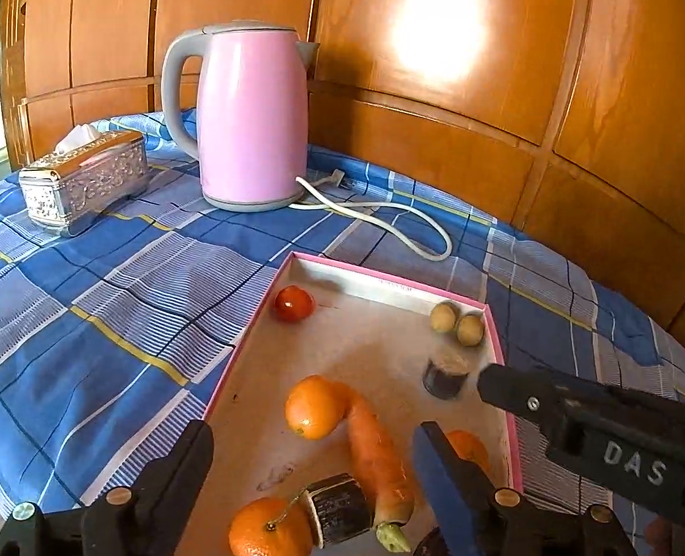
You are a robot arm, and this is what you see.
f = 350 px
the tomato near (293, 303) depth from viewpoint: 26.7 cm
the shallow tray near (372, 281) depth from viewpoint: 31.2 cm
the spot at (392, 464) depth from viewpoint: 16.4 cm
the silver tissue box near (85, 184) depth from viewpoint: 35.0 cm
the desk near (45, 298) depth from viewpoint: 25.6 cm
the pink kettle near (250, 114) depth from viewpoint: 37.0 cm
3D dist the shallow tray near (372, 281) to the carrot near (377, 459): 17.1 cm
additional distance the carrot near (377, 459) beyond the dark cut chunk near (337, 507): 3.1 cm
